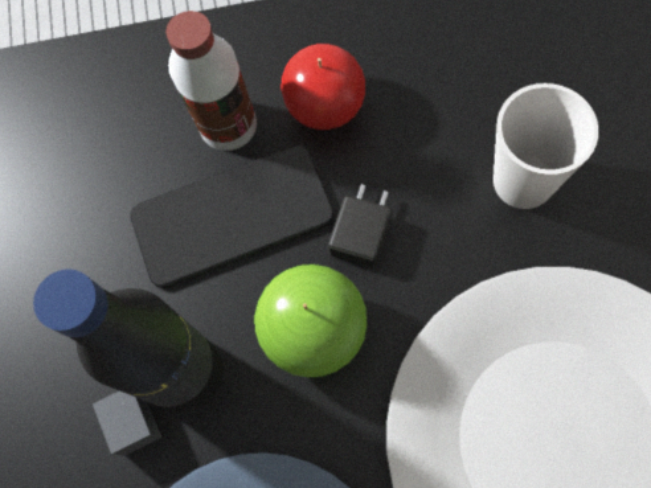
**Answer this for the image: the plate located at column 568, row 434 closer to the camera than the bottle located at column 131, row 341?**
no

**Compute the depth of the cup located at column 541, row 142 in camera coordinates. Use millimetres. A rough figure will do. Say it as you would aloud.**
five hundred ninety-six millimetres

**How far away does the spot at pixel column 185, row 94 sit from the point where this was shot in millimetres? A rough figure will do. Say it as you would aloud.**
five hundred sixty-two millimetres

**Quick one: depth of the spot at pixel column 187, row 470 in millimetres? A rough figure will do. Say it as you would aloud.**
five hundred sixty-five millimetres

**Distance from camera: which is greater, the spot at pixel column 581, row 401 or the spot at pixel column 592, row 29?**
the spot at pixel column 592, row 29

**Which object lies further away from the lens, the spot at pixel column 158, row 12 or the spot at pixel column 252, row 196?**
the spot at pixel column 158, row 12

